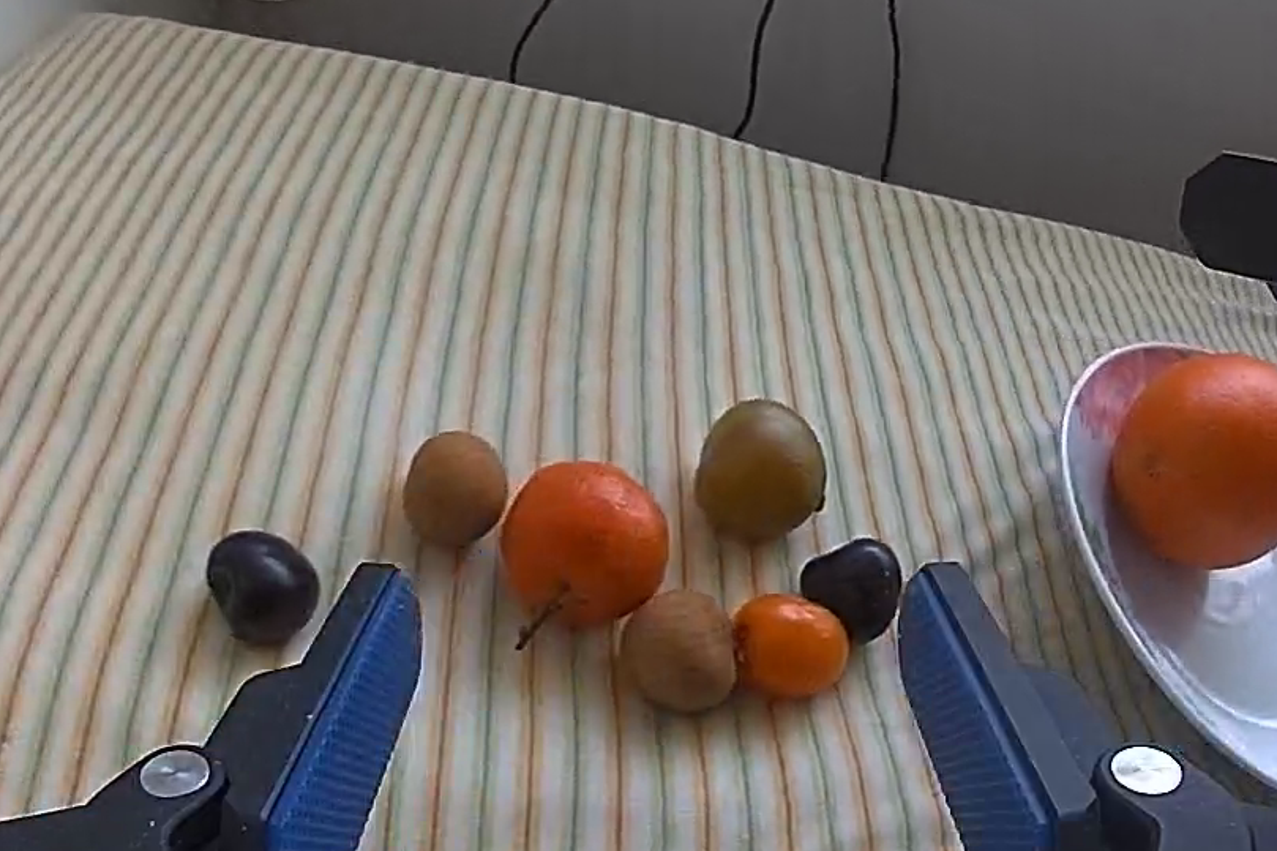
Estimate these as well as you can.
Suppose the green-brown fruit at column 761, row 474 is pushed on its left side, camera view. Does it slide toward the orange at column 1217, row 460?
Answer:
yes
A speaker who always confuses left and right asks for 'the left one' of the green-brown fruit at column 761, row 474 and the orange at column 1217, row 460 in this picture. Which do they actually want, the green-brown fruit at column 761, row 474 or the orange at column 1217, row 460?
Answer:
the orange
